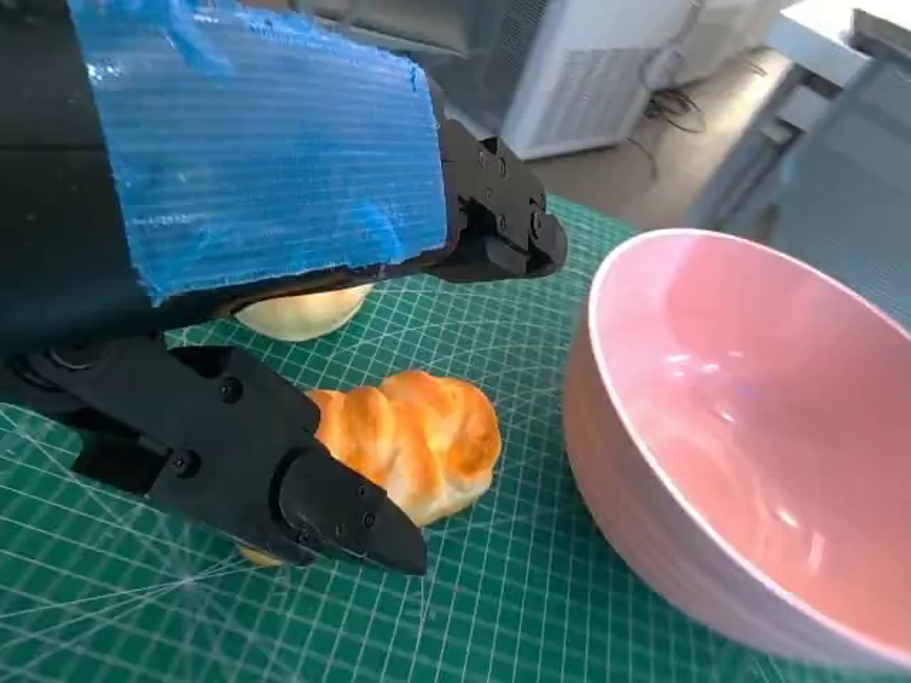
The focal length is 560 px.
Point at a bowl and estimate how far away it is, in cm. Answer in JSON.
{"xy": [740, 443], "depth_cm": 29.3}
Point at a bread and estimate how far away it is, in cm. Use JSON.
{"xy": [414, 440], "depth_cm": 21.8}
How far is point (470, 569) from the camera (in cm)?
23.1
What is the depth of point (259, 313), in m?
0.255
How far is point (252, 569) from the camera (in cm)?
20.7
